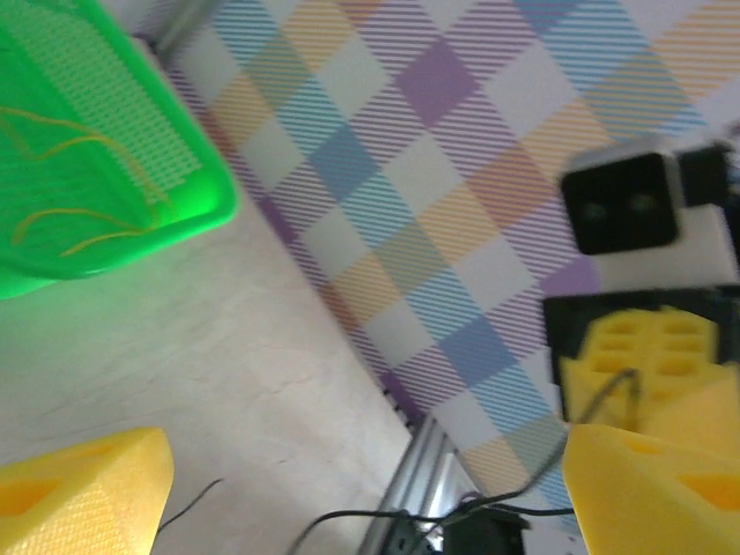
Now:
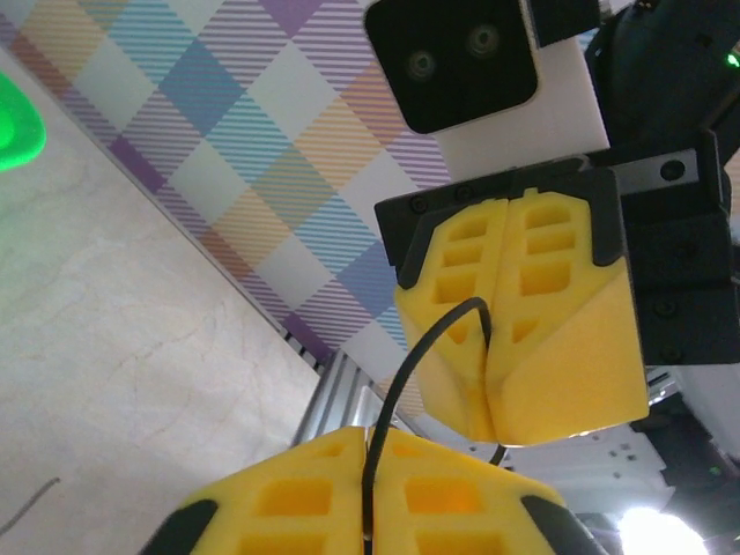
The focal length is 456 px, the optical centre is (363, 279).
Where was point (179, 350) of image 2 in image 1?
[301, 391]
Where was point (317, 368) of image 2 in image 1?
[408, 427]
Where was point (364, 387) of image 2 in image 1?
[449, 454]
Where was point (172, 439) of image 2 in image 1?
[291, 471]
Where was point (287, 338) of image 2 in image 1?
[385, 393]
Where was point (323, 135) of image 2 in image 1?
[444, 214]
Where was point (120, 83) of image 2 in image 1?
[276, 153]
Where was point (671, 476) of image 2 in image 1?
out of view
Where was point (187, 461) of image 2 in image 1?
[301, 494]
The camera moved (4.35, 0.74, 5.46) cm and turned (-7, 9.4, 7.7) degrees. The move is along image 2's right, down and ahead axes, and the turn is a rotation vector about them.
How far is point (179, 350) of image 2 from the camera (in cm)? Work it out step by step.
Same point in image 1: (301, 391)
Lens distortion: small
Without the rotation = (301, 391) rotated by (7, -9.4, -7.7) degrees = (237, 349)
Shift in x = 237 - 179 = 58 px
Pixels from centre = 237 - 363 = -126 px
Depth = (focal length * move right - pixels from centre * move ahead) / shift = (456 * 4.35 - (-126) * 5.46) / 58 = (1983.6 - (-687.96)) / 58 = 2671.56 / 58 = 46.1 cm
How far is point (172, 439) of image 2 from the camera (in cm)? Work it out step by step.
Same point in image 1: (291, 471)
Lens distortion: small
Without the rotation = (291, 471) rotated by (7, -9.4, -7.7) degrees = (240, 426)
Shift in x = 240 - 172 = 68 px
Pixels from centre = 240 - 363 = -123 px
Depth = (focal length * move right - pixels from centre * move ahead) / shift = (456 * 4.35 - (-123) * 5.46) / 68 = (1983.6 - (-671.58)) / 68 = 2655.18 / 68 = 39.0 cm
